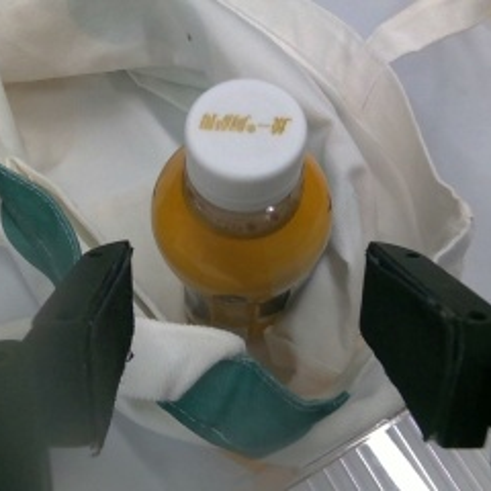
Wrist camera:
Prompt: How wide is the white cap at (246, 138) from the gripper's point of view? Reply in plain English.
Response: About 2.8 cm across.

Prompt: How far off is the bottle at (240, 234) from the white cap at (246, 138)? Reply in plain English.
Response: Around 3.1 cm.

